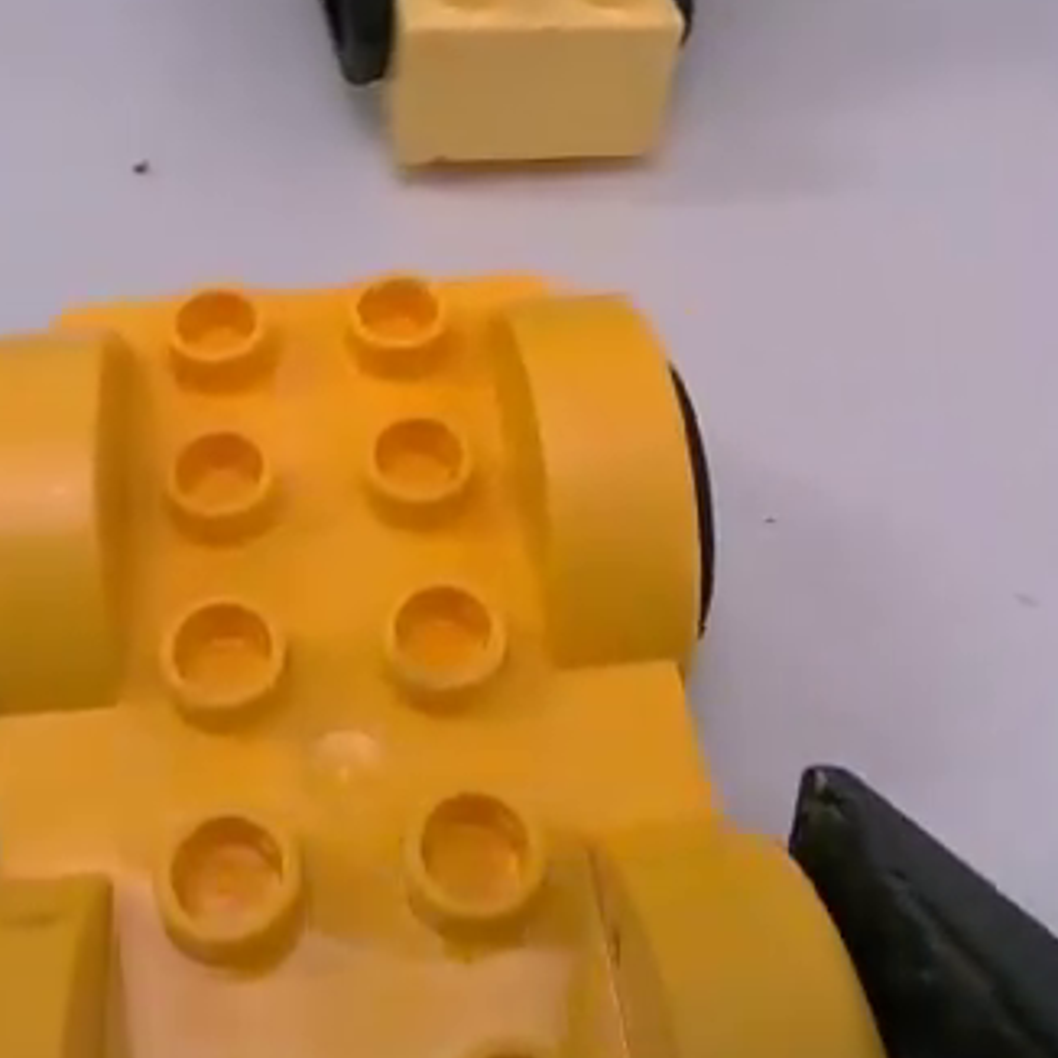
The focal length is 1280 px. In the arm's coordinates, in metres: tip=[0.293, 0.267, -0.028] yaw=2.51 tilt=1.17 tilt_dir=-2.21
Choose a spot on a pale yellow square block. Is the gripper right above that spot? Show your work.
Pale yellow square block: pixel (537, 11)
Spot straight below the gripper: (386, 848)
Gap right in the image ≈ 0.018 m
Gap up in the image ≈ 0.091 m
Image right, in the arm's axes = (cos(yaw), sin(yaw)) = (cos(2.51), sin(2.51)) = (-0.807, 0.590)
Image up, in the arm's axes = (-sin(yaw), cos(yaw)) = (-0.590, -0.807)
Move = gap right × image right + gap up × image up = 0.018 × (-0.807, 0.590) + 0.091 × (-0.590, -0.807) = (-0.068, -0.063) m
Target = tip + move = (0.293, 0.267) + (-0.068, -0.063) = (0.225, 0.204) m
Distance to move = √((-0.068)² + (-0.063)²) = 0.093 m
Lined up (within 0.02 m)? 0.093 ≥ 0.02, so no
